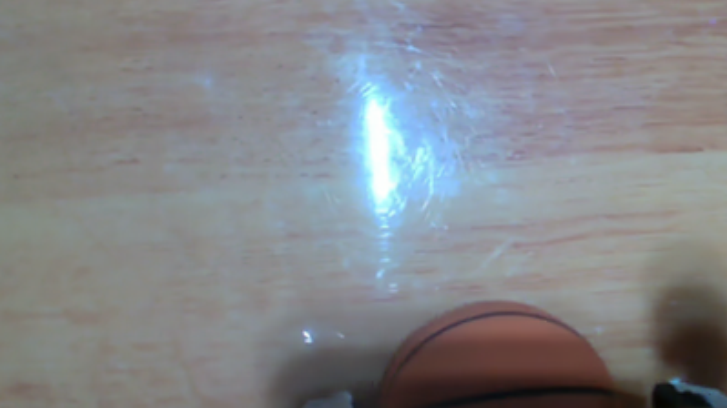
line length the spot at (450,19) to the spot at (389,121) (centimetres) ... 3.6
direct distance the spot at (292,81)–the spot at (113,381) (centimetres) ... 10.4
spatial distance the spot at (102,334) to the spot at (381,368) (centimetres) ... 8.4
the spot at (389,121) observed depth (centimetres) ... 24.9
